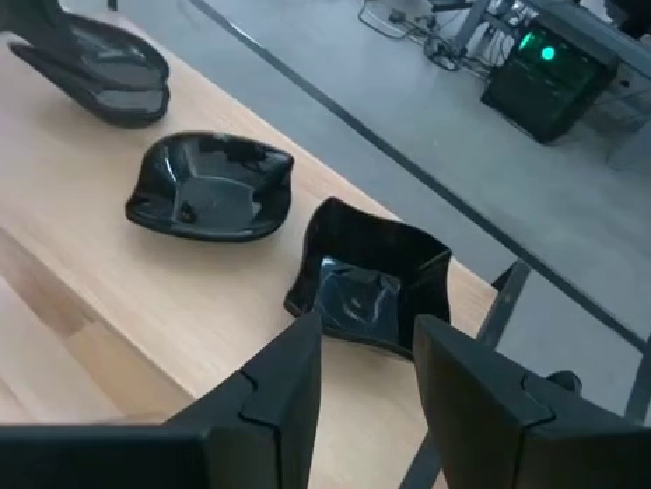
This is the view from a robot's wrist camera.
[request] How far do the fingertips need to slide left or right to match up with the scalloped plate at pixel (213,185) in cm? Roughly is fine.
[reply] left 8 cm
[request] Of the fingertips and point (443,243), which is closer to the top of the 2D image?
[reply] point (443,243)
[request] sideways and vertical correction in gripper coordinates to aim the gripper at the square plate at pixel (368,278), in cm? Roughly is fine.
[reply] right 1 cm, down 5 cm
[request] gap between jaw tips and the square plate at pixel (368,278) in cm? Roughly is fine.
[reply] approx. 15 cm
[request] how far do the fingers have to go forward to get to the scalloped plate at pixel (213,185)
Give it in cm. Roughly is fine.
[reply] approx. 18 cm
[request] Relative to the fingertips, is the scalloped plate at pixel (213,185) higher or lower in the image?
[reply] higher
